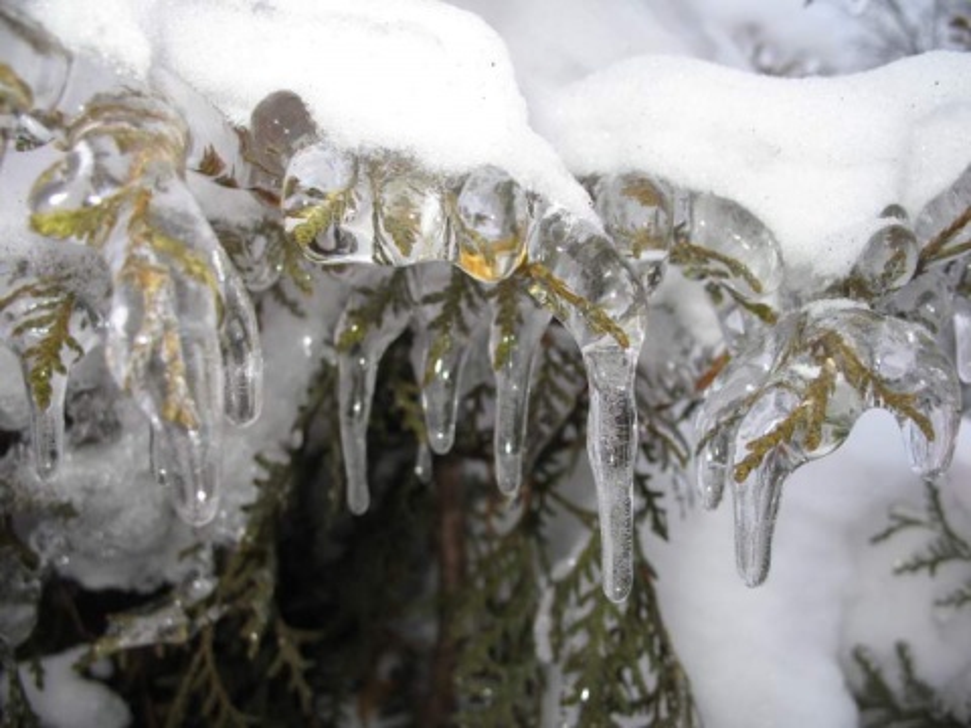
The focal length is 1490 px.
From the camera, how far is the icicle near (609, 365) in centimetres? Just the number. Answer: 21.9
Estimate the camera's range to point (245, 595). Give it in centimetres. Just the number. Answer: 31.3
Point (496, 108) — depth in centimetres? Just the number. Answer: 23.0
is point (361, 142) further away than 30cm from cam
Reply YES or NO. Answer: NO
